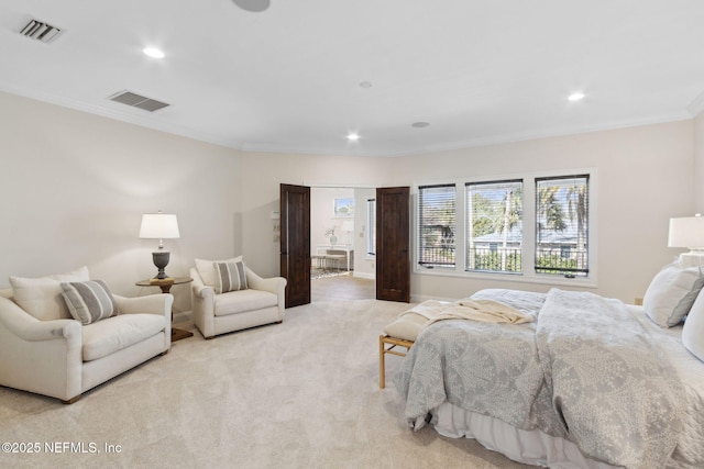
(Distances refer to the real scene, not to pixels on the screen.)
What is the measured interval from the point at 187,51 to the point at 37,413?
116 inches

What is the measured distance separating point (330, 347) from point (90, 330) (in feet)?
7.26

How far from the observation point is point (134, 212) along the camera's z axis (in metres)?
4.46

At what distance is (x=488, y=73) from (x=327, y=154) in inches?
137

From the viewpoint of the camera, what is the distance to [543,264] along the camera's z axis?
17.2 feet

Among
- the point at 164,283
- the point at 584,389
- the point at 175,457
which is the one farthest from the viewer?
the point at 164,283

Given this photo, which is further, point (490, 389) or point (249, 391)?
point (249, 391)

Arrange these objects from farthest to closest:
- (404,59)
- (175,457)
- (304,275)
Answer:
(304,275)
(404,59)
(175,457)

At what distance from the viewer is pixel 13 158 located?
3.43m

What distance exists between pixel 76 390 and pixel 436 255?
5.05 meters

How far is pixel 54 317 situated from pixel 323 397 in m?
2.45

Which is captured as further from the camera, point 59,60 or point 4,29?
point 59,60

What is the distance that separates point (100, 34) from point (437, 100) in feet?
10.2

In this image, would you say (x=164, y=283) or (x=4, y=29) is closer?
(x=4, y=29)

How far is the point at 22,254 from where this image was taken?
3479 millimetres

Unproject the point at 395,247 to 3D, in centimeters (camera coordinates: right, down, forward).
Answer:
(77, 23, 625)

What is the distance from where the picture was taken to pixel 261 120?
4.67 metres

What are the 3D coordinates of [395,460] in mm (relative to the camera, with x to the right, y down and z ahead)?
(247, 1287, 2016)

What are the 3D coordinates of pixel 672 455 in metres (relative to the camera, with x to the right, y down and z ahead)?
(1.51, 1.04, 1.67)

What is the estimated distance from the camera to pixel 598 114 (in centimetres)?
441

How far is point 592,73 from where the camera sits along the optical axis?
10.7 ft

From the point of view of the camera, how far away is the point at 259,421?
2.44 metres

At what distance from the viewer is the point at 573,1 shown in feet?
7.33
